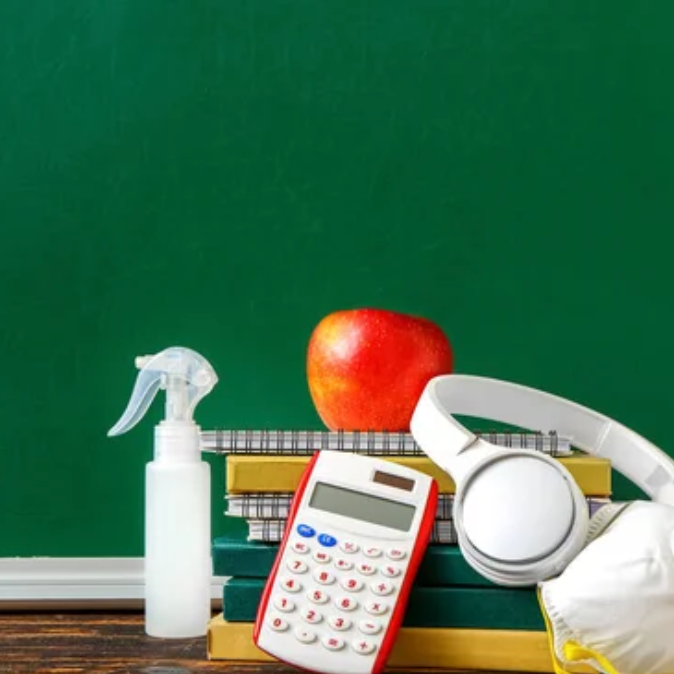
Say the depth of the white headphones. Reply in plain English. The white headphones sit 98.3 cm from the camera.
Please, the length of the spiral notebook at 362,440? Reply in plain English. At full length, the spiral notebook at 362,440 measures close to 21.1 cm.
How long would the yellow book at 294,469 be if I held it up to a ruler? Reply in plain English. Lengthwise, the yellow book at 294,469 comes in at around 21.2 cm.
Distance of the spiral notebook at 362,440 from the lens? Reply in plain English. From where the picture was taken, the spiral notebook at 362,440 is about 109.2 cm away.
Camera distance of the yellow book at 294,469? Reply in plain English. The distance between the camera and the yellow book at 294,469 comes out to 107.2 cm.
